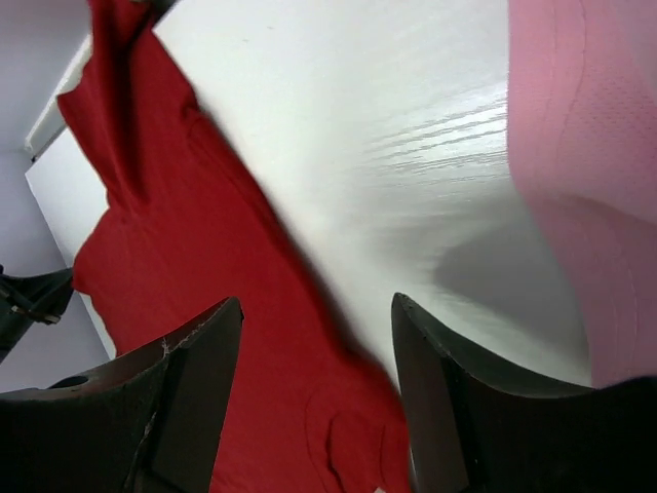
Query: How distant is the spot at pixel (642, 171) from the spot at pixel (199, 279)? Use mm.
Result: My estimate is 297 millimeters.
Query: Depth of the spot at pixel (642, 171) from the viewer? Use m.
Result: 0.093 meters, roughly.
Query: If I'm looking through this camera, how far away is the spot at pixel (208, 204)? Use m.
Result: Roughly 0.265 meters from the viewpoint.
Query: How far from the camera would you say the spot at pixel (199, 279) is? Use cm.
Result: 32.7 centimeters.
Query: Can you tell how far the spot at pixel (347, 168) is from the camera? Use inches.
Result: It's about 6.9 inches away.
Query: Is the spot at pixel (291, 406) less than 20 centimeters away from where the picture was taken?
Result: No
